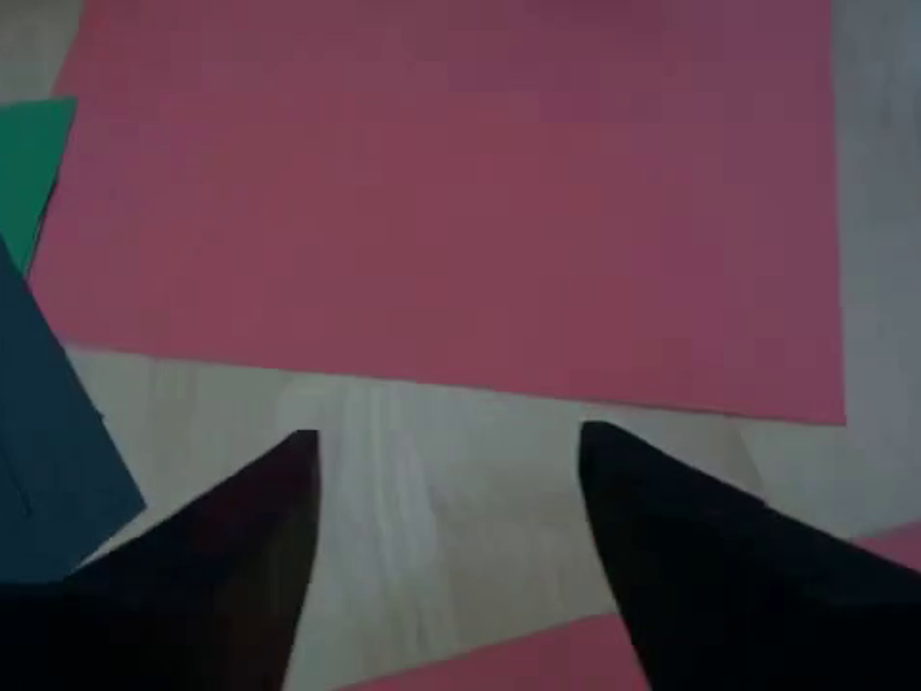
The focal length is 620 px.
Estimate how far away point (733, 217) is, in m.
0.186
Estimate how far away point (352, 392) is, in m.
0.199
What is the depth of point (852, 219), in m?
0.177
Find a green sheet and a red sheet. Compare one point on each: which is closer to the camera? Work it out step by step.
Green sheet: pixel (8, 137), depth ~ 27.8 cm
Red sheet: pixel (472, 192), depth ~ 21.1 cm
Compare the depths: 21.1 < 27.8
Answer: red sheet
